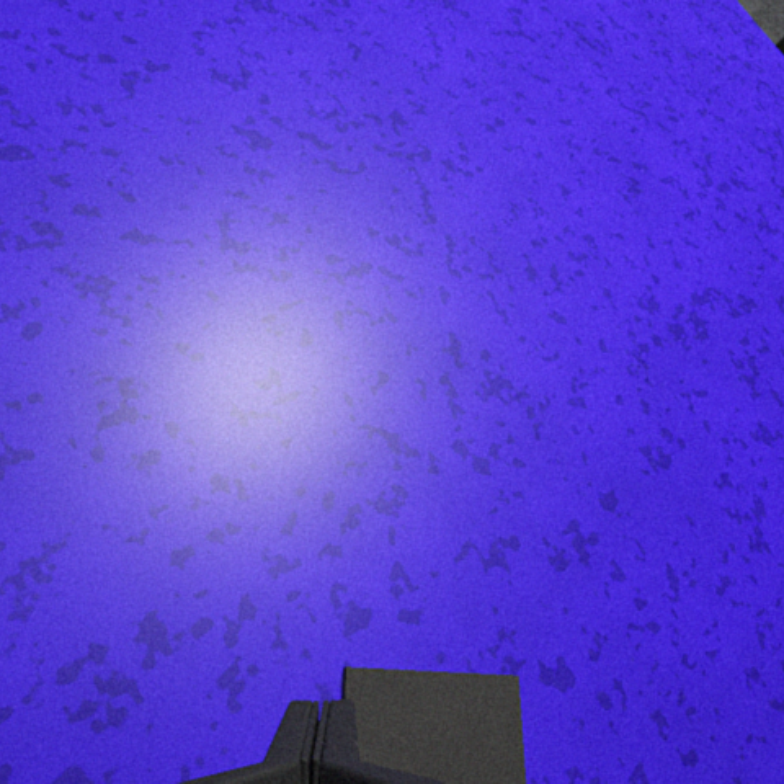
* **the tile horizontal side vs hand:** Right.
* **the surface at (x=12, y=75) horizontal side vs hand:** Left.
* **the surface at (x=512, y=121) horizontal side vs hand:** Right.
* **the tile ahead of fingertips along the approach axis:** 10 cm.
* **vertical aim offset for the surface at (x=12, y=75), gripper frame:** 22 cm up.
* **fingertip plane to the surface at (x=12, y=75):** 15 cm.
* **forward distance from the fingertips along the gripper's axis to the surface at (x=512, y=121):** 28 cm.
